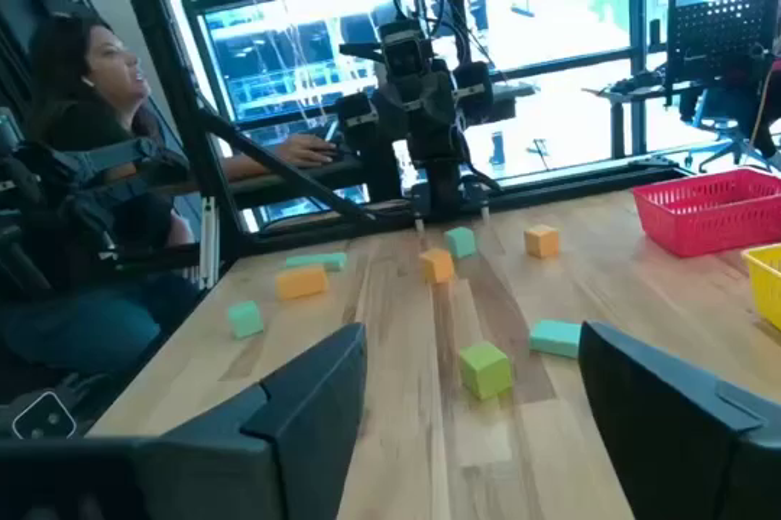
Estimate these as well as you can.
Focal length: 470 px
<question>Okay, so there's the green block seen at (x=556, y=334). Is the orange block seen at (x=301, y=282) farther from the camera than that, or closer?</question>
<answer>farther</answer>
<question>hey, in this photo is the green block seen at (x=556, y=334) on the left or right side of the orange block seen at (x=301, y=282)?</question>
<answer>right</answer>
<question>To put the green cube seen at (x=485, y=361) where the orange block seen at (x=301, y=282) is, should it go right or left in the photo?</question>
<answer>left</answer>
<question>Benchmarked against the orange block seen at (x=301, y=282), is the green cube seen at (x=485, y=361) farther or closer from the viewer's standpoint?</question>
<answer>closer</answer>
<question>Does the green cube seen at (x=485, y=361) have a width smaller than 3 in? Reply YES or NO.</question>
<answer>YES</answer>
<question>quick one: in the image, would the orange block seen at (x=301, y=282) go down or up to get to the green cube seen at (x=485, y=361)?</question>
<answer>down</answer>
